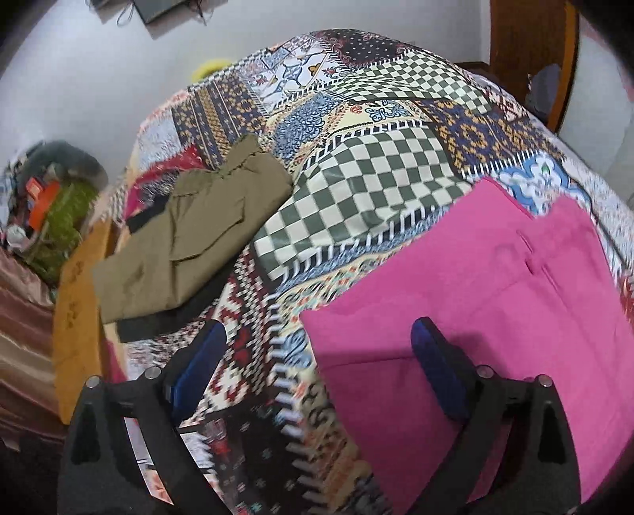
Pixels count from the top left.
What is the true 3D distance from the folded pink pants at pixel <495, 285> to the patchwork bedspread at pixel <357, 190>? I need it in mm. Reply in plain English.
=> The straight-line distance between the folded pink pants at pixel <495, 285> and the patchwork bedspread at pixel <357, 190> is 121 mm.
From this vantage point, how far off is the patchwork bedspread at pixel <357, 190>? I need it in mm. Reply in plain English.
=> The distance between the lens and the patchwork bedspread at pixel <357, 190> is 182 mm.
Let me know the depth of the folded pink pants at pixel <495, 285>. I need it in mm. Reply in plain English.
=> In camera coordinates, the folded pink pants at pixel <495, 285> has a depth of 107 mm.
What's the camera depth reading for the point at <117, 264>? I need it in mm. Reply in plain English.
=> From where the picture was taken, the point at <117, 264> is about 285 mm away.
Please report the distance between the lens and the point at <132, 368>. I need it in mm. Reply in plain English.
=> Along the camera's viewing axis, the point at <132, 368> is 221 mm out.
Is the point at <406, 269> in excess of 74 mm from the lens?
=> yes
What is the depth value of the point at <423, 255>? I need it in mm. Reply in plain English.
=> The point at <423, 255> appears at a camera distance of 134 mm.
